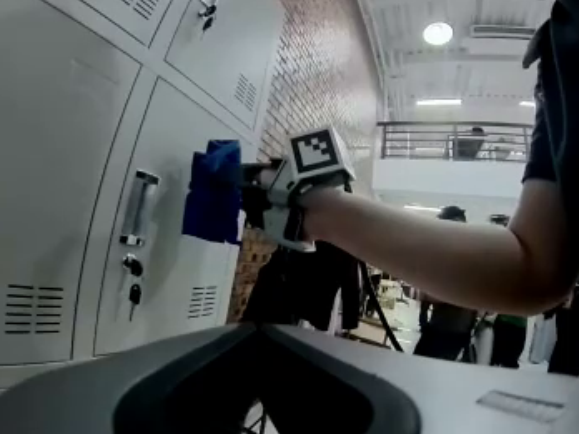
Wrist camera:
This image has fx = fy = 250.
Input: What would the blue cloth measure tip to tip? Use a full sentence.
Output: The span of the blue cloth along its longest direction is 15.6 centimeters.
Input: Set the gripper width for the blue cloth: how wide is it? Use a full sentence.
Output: In reality, the blue cloth is 7.5 centimeters wide.
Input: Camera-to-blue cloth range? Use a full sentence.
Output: The range from the camera to the blue cloth is 37.5 centimeters.
